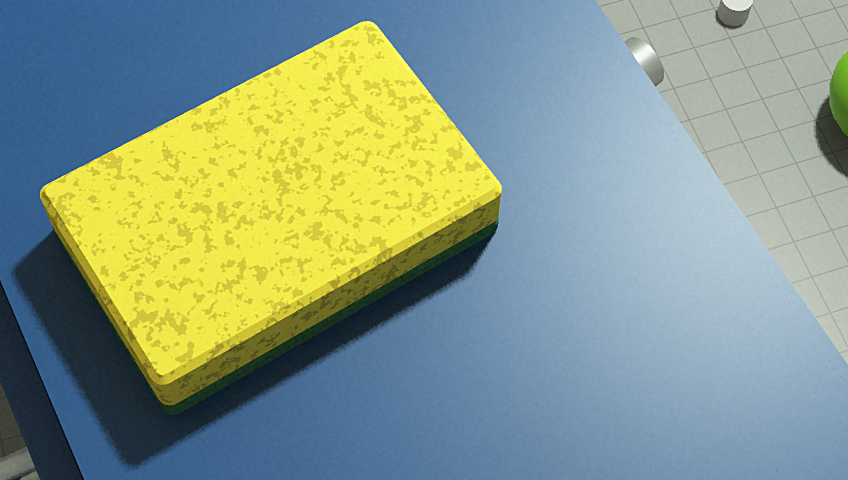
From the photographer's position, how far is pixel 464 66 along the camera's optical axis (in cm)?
50.0

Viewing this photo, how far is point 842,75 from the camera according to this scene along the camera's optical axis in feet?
2.930

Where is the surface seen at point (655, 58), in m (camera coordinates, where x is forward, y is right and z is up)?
(0.919, 0.136, 0.107)

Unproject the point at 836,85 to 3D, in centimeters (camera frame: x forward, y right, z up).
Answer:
(89.7, 23.7, 8.9)

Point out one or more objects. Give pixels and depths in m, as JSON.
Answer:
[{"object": "sponge", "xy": [271, 213], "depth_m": 0.445}]

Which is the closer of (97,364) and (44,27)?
(97,364)

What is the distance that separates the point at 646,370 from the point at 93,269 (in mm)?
160

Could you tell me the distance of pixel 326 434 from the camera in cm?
43.9

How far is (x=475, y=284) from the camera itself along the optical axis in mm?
462

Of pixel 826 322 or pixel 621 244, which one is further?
pixel 826 322

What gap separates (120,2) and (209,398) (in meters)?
0.145

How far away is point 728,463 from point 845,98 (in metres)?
0.501

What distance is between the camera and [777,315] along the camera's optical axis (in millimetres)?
458

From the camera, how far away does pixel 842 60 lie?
900mm

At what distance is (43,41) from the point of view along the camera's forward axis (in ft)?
1.651

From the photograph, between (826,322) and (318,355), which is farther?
(826,322)

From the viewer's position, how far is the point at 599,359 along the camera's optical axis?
45.0cm

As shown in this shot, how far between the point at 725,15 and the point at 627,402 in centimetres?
56.6
